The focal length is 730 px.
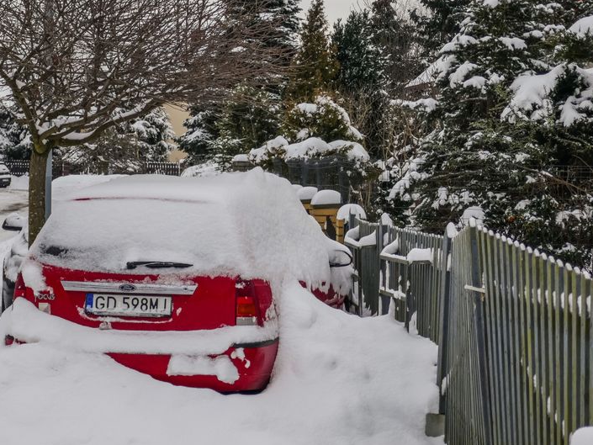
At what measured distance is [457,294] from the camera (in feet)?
14.5

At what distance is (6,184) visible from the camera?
128 ft

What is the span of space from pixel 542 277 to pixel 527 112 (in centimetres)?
851

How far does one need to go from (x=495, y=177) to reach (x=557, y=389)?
8.36m

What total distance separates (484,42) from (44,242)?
1026cm

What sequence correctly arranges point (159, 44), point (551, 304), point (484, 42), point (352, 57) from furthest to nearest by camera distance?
point (352, 57)
point (484, 42)
point (159, 44)
point (551, 304)

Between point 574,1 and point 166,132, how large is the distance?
1045 inches

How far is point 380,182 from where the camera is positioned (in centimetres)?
1744

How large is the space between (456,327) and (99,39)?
5613 millimetres

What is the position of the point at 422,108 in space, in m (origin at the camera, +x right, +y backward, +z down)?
(2.45, -14.06, -2.22)

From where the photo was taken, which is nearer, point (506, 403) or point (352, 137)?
point (506, 403)

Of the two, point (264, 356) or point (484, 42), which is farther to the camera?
point (484, 42)

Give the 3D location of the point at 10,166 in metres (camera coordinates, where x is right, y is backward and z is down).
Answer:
(-17.31, -44.69, -3.41)

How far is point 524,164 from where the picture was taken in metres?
10.5

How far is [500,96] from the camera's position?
37.1 feet

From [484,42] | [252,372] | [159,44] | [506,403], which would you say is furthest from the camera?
[484,42]

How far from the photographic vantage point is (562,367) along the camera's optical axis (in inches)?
106

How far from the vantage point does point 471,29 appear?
1338 centimetres

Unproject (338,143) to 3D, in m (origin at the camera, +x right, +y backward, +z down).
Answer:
(0.85, -14.68, -1.60)

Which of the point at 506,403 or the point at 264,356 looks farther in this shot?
the point at 264,356

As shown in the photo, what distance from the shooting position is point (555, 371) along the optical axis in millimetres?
2755

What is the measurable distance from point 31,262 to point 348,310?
4.12 m

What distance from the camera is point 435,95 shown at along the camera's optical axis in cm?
2411
